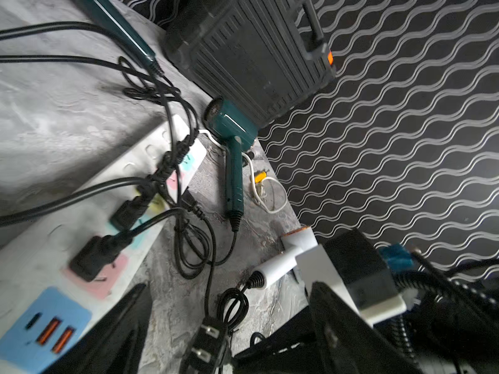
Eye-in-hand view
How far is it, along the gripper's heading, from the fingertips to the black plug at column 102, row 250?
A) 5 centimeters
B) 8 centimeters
A)
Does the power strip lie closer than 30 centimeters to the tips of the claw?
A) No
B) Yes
B)
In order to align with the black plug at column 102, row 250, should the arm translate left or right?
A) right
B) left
B)
